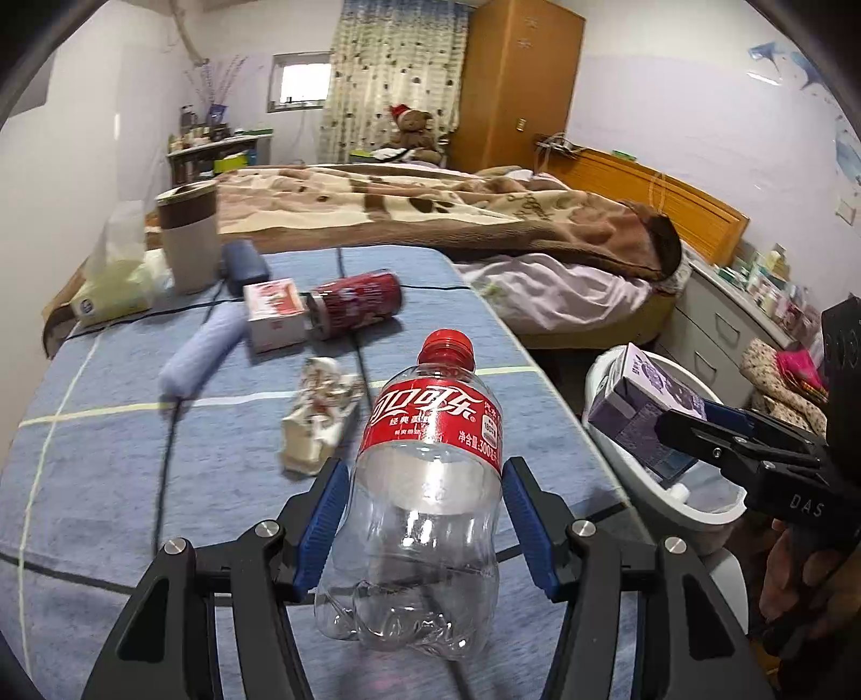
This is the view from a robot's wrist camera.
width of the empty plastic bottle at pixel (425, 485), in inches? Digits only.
2.1
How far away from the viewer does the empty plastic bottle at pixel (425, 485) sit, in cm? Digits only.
10.3
